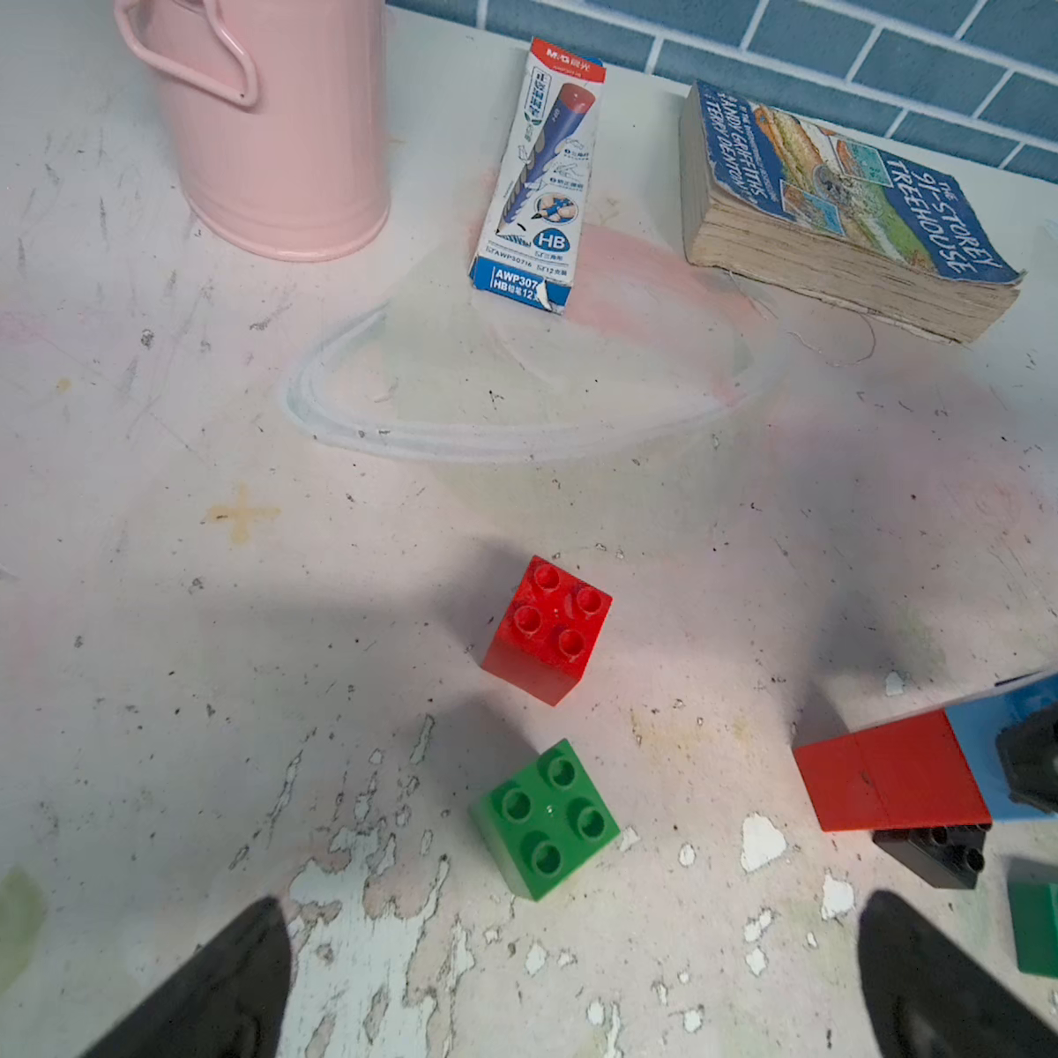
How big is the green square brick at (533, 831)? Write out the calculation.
Physical span ≈ 3.4 cm
Opposite edges: (497, 857), (595, 788)
Span in the image = √((595 - 497)² + (857 - 788)²) = 120 px
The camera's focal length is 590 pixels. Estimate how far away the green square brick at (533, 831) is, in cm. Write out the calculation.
Distance = focal length × physical span / span in the image = 590 × 3.4 / 120 = 16.7 cm
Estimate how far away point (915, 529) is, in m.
0.31
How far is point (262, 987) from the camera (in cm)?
8.2
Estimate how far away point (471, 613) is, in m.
0.24
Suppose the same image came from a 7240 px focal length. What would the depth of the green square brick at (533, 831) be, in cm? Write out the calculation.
Distance = focal length × physical span / span in the image = 7240 × 3.4 / 120 = 205.1 cm
